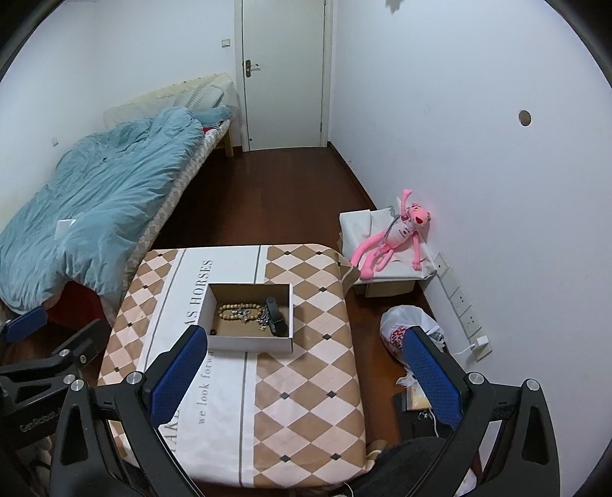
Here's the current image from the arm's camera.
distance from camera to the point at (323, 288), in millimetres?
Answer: 549 millimetres
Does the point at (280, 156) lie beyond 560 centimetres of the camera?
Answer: nope
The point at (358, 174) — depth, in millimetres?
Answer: 1703 millimetres
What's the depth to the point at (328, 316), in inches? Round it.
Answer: 20 inches
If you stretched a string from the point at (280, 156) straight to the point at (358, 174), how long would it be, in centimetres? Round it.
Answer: 95 centimetres
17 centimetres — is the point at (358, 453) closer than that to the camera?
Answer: nope
